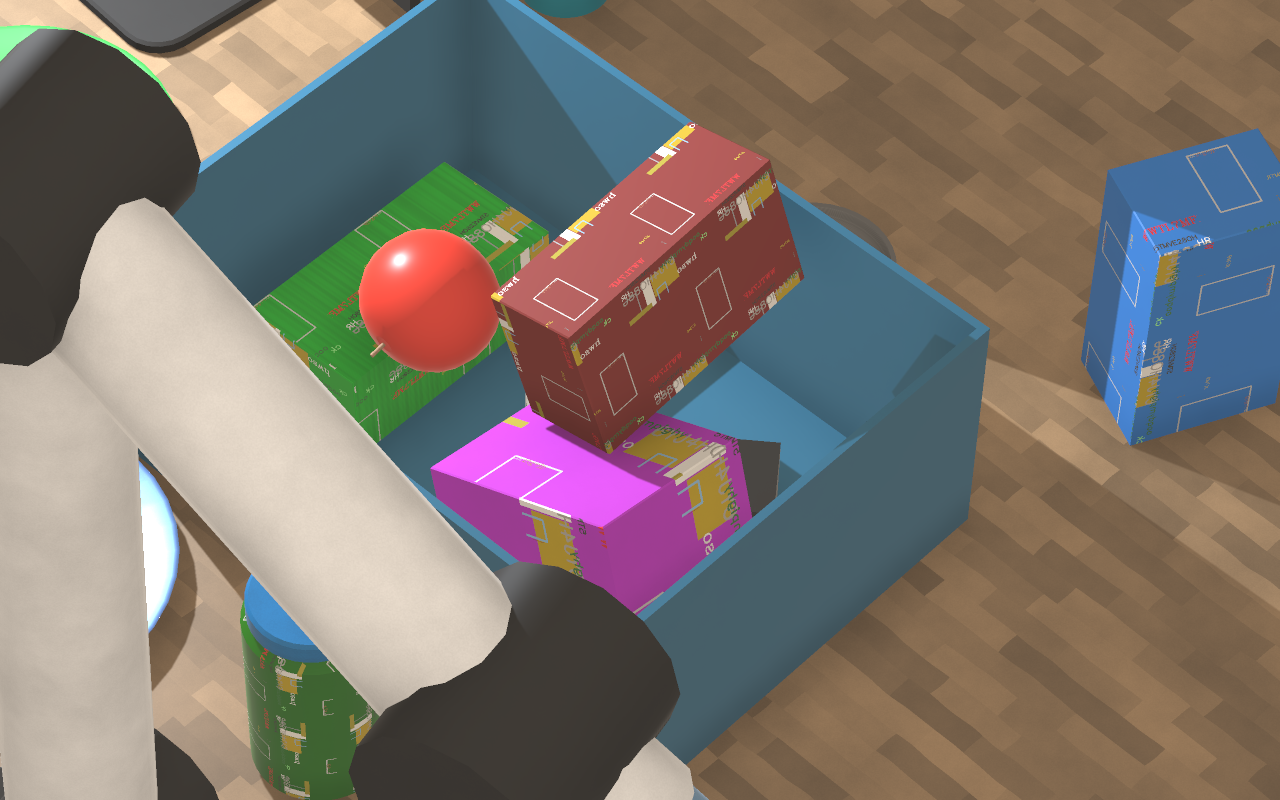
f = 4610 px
Quick one: the surface at (108, 759) nearer the lens than the box near (649, 286)? Yes.
Estimate the distance from the camera to the surface at (209, 181). About 2.6 meters.
Determine whether the surface at (412, 193) is located at a distance greater than 4.4 meters from the camera. No.
Which is farther from the spot the photo was taken from, the surface at (629, 590) or the surface at (1268, 34)? The surface at (1268, 34).
Along the viewing direction, how far away is the surface at (893, 196)? About 2.8 meters.
